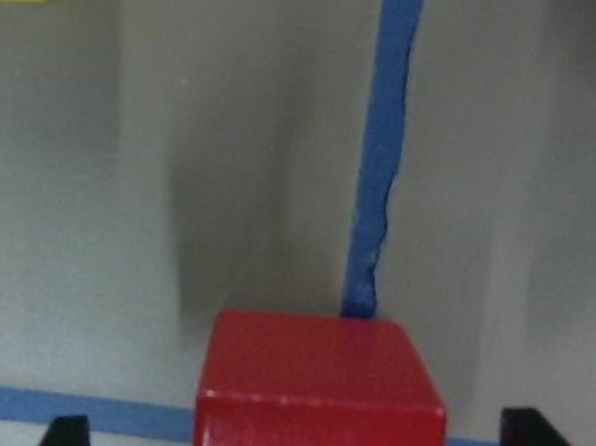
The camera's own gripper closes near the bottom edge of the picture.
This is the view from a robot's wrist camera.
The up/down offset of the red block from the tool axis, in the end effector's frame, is 14 millimeters up.
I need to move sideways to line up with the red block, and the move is 3 millimeters to the right.
